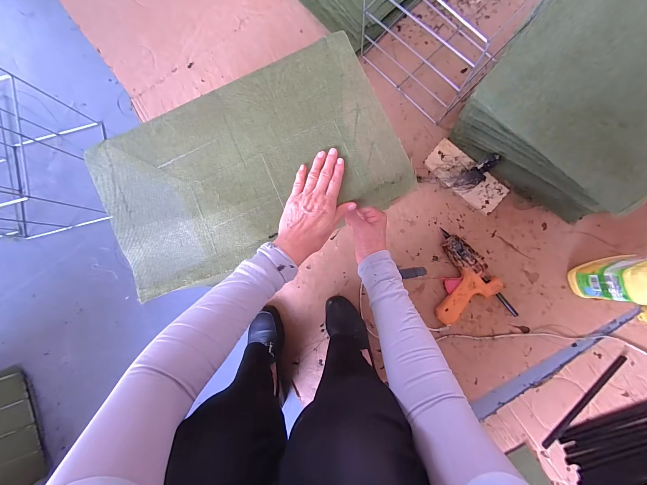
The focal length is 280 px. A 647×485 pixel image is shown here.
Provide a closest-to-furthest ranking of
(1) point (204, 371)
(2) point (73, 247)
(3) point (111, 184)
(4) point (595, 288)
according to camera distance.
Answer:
(1) point (204, 371) → (3) point (111, 184) → (4) point (595, 288) → (2) point (73, 247)

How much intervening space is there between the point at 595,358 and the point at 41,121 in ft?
4.97

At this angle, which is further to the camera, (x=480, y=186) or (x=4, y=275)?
(x=4, y=275)

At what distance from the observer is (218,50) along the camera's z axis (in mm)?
763

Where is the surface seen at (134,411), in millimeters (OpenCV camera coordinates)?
(-163, 145, 245)

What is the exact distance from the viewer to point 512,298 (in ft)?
2.15

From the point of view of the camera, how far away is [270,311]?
0.69 metres

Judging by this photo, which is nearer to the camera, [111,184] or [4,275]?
[111,184]

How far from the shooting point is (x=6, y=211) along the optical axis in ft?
2.54

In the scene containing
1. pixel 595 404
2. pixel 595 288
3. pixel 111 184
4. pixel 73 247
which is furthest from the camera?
pixel 73 247

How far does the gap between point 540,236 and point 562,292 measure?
0.449 ft

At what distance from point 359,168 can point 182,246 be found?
0.996 feet

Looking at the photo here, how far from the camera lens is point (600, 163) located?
48.2 cm

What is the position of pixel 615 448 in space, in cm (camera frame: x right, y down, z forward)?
(63.9, 45.1, 62.3)

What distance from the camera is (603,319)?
0.64 metres

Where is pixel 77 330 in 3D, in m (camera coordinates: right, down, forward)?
(-0.658, 0.236, 0.759)

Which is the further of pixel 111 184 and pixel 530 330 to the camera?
pixel 530 330

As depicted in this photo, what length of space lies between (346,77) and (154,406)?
49.0cm

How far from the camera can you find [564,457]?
2.049 ft

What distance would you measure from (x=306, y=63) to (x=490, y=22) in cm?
57.9

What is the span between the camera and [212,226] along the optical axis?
45.0 centimetres

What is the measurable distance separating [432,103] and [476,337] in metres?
0.57

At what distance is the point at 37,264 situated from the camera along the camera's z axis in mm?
776
